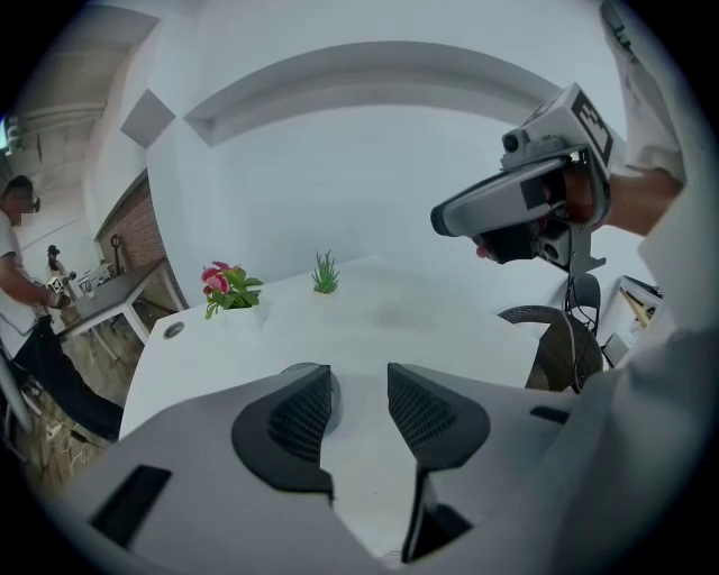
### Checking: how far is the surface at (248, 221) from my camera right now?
Approximately 693 millimeters.

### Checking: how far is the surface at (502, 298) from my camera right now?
Approximately 673 millimeters.

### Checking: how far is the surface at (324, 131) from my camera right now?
Approximately 485 millimeters.

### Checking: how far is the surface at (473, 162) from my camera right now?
Approximately 457 millimeters.

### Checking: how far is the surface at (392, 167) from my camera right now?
Approximately 522 millimeters.

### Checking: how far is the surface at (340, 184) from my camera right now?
Approximately 575 millimeters.

